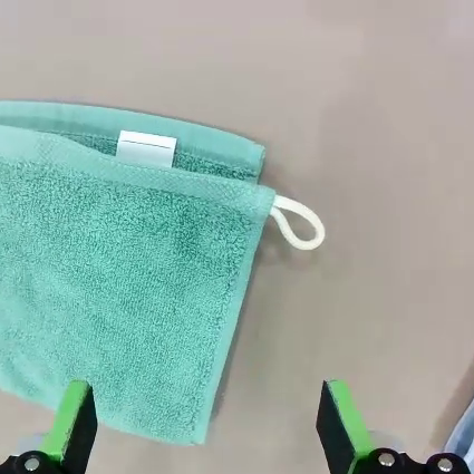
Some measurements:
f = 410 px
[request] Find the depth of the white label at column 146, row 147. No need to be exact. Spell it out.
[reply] Eight inches
